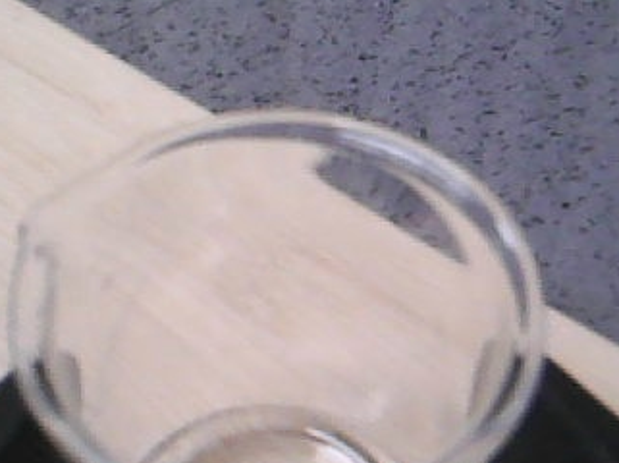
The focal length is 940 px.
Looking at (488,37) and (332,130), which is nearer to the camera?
(332,130)

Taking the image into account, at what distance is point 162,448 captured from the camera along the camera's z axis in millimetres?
143

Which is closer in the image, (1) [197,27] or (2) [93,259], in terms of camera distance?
(2) [93,259]

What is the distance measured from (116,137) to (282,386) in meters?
0.070

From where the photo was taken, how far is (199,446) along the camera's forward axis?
14.3 cm

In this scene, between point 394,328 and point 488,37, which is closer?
point 394,328

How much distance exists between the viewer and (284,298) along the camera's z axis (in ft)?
0.537

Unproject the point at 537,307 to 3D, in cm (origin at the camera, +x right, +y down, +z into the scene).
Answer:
(3.8, 1.2, 15.8)

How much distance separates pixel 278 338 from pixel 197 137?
0.043 meters

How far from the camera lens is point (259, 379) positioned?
152mm

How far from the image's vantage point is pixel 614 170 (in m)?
0.221

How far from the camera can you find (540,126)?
0.232 meters

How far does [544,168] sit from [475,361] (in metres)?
0.081

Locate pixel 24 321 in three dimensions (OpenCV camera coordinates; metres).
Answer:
(-0.040, 0.012, 0.133)

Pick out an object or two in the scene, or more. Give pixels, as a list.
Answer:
- glass (276, 301)

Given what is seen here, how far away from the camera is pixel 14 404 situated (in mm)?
101

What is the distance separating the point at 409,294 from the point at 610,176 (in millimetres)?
79

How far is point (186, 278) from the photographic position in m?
0.164
